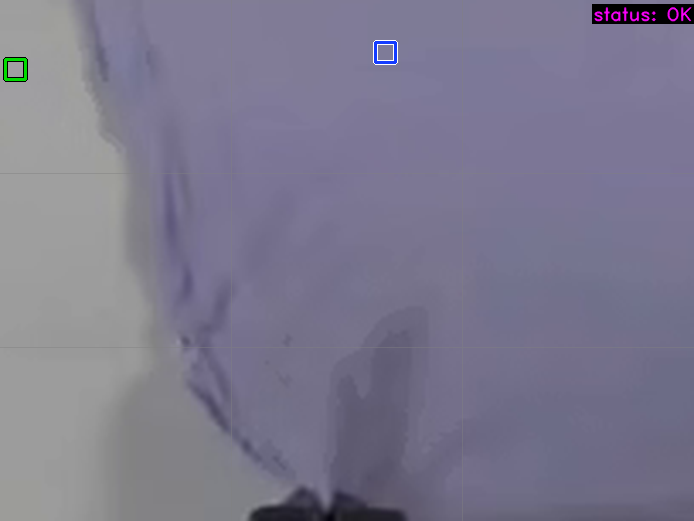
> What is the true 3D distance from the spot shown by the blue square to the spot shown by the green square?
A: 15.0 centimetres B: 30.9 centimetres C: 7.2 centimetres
A
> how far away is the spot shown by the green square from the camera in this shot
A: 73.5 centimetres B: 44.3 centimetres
B
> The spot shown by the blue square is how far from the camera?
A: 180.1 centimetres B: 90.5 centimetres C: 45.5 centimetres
C
